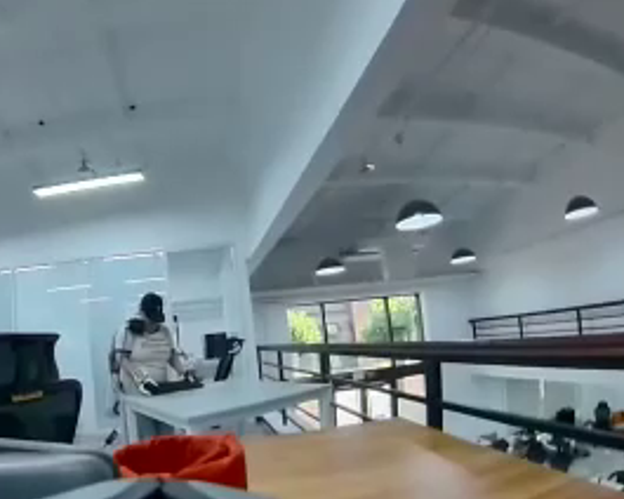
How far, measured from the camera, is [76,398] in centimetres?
81.9

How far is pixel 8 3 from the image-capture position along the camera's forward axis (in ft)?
5.955

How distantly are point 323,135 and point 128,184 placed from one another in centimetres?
327.3

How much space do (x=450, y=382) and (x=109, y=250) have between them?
6.578 meters

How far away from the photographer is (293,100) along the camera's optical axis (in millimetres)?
2483

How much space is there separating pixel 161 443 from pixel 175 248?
4.160 meters

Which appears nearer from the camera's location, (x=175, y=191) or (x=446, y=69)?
(x=446, y=69)

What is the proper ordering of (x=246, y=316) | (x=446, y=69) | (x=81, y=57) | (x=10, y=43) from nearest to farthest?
(x=10, y=43) < (x=81, y=57) < (x=446, y=69) < (x=246, y=316)

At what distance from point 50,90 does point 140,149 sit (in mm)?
1388

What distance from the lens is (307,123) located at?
2.318 metres

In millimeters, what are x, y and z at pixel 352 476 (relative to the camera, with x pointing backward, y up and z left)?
(-715, -482, -118)

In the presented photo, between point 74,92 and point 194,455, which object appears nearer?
point 194,455

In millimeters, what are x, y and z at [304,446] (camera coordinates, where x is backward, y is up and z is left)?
(-943, -549, -10)

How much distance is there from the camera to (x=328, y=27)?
6.024 ft

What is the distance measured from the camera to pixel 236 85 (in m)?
3.618

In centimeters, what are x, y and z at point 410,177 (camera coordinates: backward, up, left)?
(-563.3, 106.0, -147.9)

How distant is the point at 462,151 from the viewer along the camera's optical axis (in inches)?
212.82

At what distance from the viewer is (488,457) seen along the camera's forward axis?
0.754 metres

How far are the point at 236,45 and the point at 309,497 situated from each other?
350.7 centimetres

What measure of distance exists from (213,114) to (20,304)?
3.430m

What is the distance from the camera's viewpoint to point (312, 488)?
2.168 ft

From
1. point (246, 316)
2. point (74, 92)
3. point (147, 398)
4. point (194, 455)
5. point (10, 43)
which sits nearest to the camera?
point (194, 455)

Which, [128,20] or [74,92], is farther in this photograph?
[74,92]
